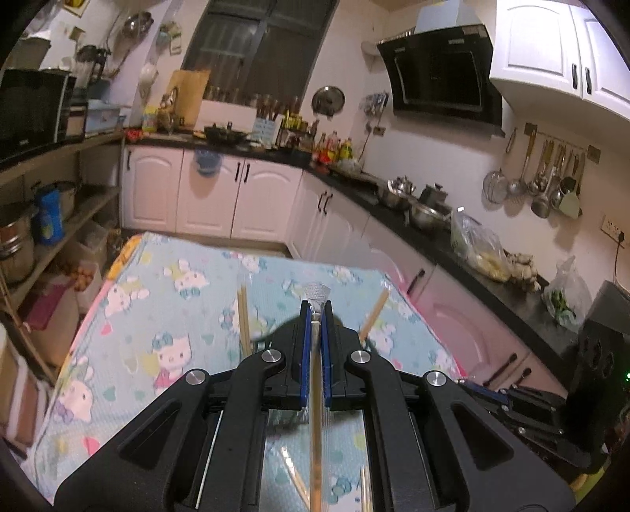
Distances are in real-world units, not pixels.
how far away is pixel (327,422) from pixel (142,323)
~35.1 centimeters
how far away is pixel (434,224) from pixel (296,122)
~163.1 centimeters
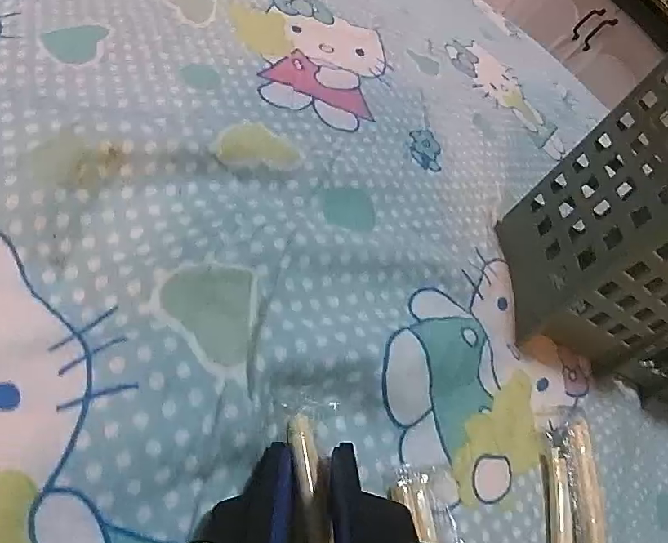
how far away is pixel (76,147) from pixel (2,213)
~3.2 centimeters
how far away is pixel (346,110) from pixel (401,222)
~5.9 centimeters
